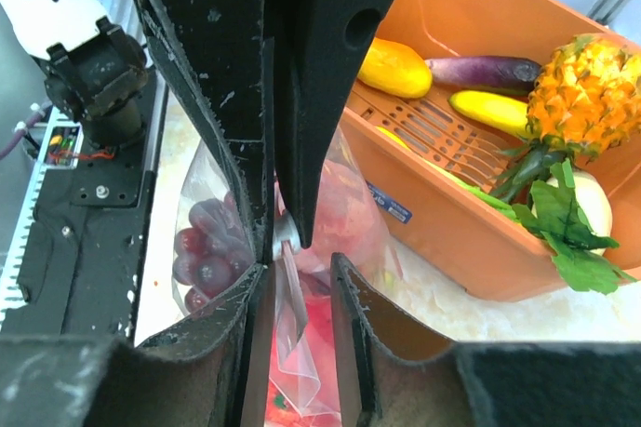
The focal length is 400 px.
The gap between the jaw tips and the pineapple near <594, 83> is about 329 millimeters.
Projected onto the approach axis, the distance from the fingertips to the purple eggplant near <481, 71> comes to 347 millimeters.
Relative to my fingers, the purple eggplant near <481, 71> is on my right.
